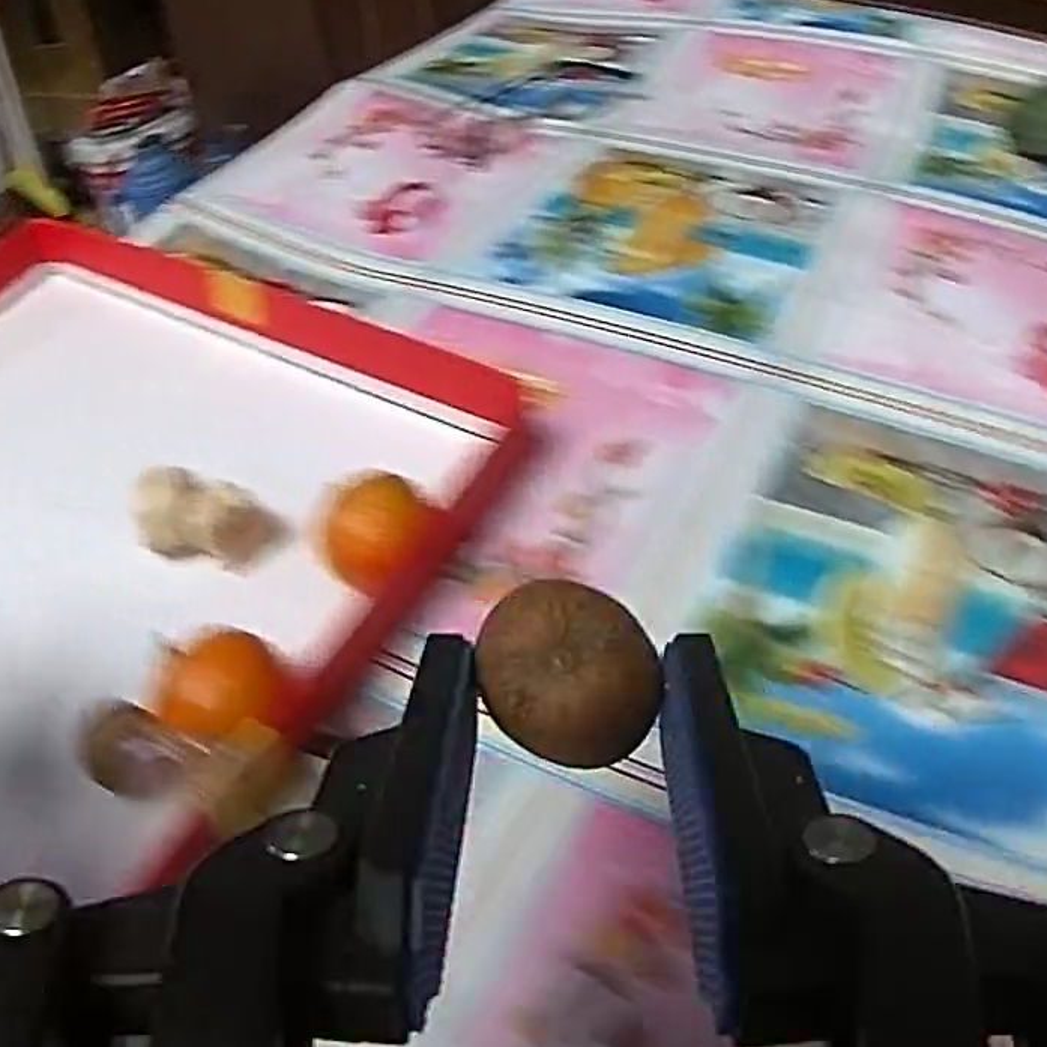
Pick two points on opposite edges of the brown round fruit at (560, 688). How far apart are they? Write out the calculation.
True size ≈ 2.3 cm
Endpoints: (529, 750), (607, 595)
Size in the image = √((607 - 529)² + (750 - 595)²) = 174 px
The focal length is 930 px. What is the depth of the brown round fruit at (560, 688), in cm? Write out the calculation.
Distance = focal length × true size / size in the image = 930 × 2.3 / 174 = 12.3 cm
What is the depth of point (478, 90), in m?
0.494
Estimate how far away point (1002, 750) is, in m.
0.197
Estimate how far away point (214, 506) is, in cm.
24.1
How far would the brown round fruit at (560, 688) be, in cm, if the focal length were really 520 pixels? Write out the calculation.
Distance = focal length × true size / size in the image = 520 × 2.3 / 174 = 6.9 cm
